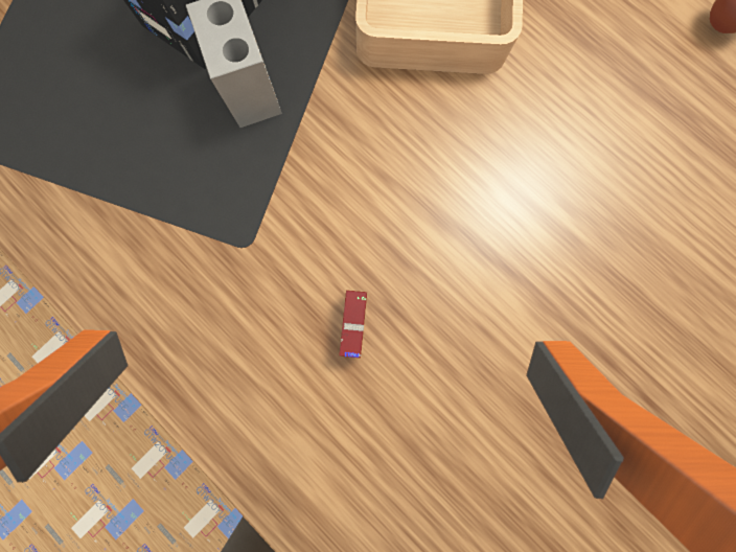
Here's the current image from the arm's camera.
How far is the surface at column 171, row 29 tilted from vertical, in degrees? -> 0
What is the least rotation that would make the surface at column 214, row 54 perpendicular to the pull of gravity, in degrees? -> 0
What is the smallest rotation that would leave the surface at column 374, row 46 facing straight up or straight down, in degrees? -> 90
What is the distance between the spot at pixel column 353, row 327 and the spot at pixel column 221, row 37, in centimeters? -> 25
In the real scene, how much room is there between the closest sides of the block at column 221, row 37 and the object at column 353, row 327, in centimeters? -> 18
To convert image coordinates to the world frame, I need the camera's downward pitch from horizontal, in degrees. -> 82
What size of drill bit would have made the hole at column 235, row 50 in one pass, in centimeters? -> 2
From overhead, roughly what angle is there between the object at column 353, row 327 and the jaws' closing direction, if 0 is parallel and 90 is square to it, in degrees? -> 86
